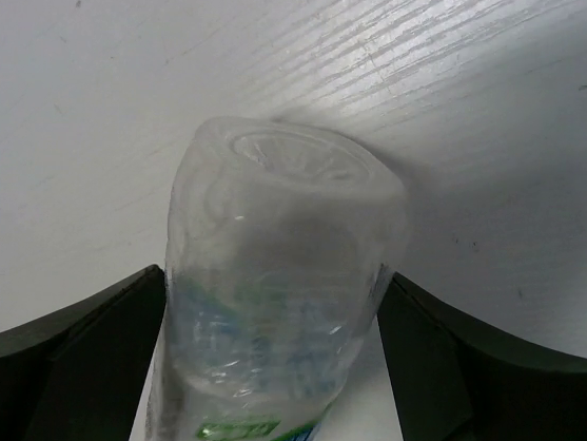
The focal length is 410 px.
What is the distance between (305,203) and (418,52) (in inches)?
2.34

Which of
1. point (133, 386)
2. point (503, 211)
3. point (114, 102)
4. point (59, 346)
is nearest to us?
point (59, 346)

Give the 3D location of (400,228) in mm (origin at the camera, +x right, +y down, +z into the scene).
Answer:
(39, 3, 151)

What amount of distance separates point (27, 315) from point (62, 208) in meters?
0.111

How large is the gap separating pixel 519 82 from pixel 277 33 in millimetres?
81

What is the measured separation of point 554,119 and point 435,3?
0.049 metres

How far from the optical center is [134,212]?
207mm

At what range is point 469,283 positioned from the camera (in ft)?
0.492

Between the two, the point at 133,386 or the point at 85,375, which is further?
the point at 133,386

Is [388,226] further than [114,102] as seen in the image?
No

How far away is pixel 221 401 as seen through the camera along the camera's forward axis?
0.128 m

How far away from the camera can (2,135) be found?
229mm

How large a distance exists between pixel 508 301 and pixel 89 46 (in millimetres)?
202

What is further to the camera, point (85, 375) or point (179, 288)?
point (179, 288)

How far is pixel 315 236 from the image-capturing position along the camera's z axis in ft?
0.433

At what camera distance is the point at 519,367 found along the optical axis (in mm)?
62

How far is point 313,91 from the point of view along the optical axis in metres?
0.149

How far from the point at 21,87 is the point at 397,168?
194mm

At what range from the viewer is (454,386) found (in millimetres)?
82

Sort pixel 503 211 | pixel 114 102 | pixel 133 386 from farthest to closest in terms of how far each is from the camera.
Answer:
pixel 114 102, pixel 503 211, pixel 133 386

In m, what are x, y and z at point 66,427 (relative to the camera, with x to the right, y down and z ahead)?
(-0.045, 0.041, 0.080)

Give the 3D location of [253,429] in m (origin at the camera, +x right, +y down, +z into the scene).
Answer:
(-0.013, 0.067, 0.130)

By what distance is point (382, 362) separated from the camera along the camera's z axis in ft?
0.581
